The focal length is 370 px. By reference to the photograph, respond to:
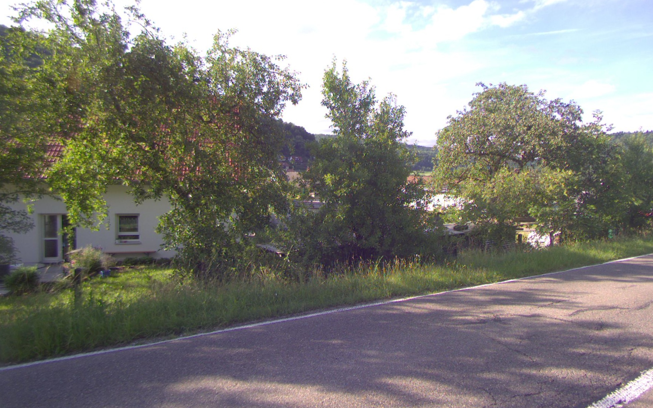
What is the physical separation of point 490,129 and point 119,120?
1372cm

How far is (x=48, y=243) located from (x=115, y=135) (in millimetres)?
9338

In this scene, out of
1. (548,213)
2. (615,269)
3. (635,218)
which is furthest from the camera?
(635,218)

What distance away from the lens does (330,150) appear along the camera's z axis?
9.62m

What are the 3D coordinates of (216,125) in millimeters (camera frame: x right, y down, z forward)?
(-3591, -2448, 11903)

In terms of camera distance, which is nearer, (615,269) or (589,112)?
(615,269)

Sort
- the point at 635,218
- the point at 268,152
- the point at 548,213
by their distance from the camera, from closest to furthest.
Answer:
1. the point at 268,152
2. the point at 548,213
3. the point at 635,218

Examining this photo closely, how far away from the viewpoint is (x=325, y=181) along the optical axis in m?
7.54

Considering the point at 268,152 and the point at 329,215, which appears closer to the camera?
the point at 329,215

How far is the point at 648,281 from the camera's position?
706cm

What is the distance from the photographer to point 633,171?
1904 cm

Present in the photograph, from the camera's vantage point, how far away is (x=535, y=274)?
747 centimetres

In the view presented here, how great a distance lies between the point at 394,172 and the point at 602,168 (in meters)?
11.0

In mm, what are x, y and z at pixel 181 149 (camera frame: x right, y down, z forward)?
(-4155, -1491, 10406)

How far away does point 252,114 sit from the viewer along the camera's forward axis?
1355cm

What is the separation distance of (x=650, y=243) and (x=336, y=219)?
476 inches

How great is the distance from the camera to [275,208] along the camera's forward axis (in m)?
10.2

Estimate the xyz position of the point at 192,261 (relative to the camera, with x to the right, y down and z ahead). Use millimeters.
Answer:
(-2960, 1219, 8072)

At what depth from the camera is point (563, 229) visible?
1463 centimetres

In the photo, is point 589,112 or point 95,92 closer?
point 95,92

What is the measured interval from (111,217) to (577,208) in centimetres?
1985

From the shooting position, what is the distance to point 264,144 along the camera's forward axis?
37.7 ft

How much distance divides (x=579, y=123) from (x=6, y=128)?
21176 millimetres
